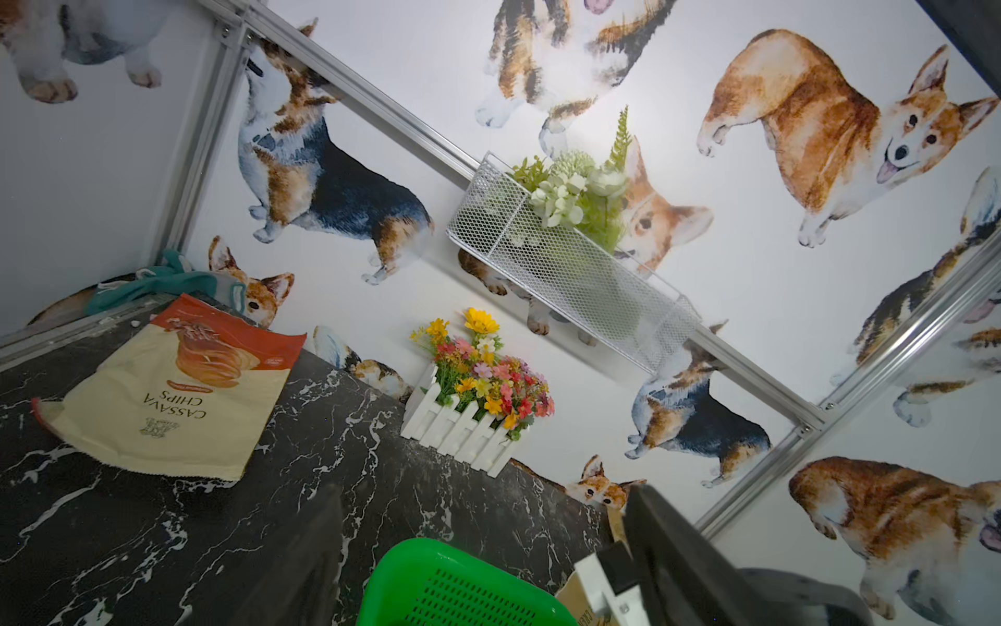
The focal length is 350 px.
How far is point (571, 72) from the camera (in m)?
0.529
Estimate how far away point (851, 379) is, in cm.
68.2
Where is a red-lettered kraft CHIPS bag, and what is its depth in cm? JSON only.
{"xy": [172, 407], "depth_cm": 41.7}
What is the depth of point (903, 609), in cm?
52.1
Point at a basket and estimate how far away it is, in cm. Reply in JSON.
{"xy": [620, 303], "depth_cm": 49.8}
